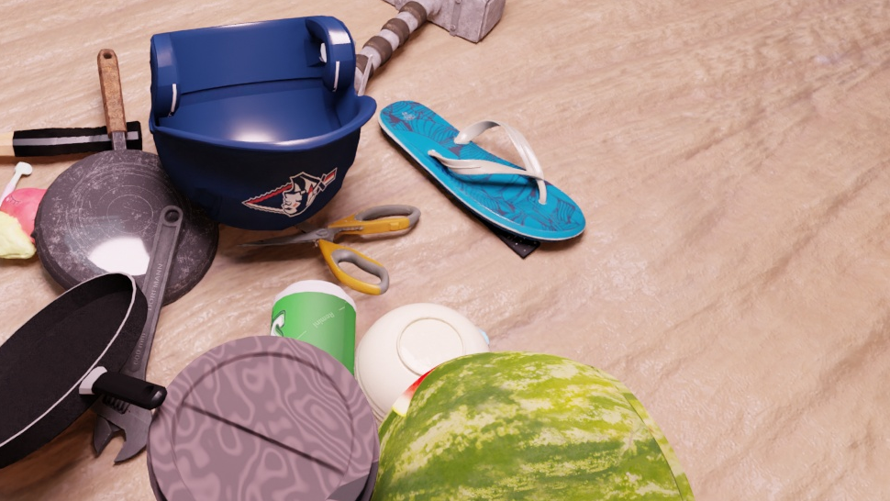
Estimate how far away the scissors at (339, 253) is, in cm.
93.1
